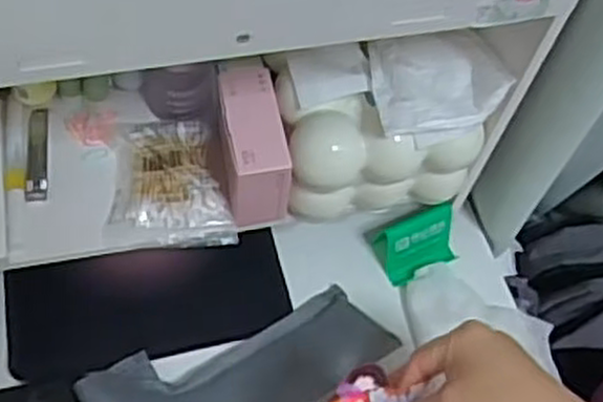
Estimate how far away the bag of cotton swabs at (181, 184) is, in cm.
58.3
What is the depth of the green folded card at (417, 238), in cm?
63.9
